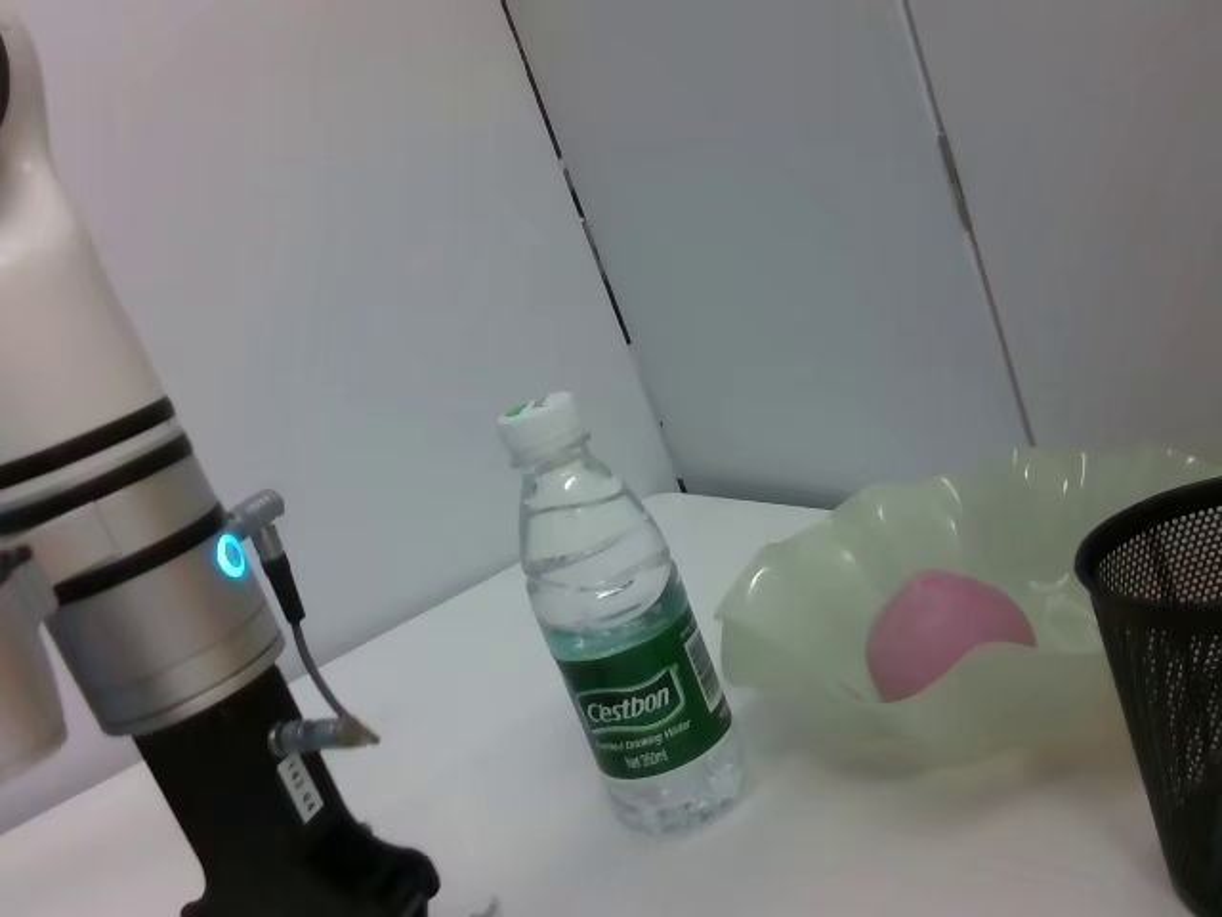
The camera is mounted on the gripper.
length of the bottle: 18.0 cm.
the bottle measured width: 5.9 cm.
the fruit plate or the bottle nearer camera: The bottle.
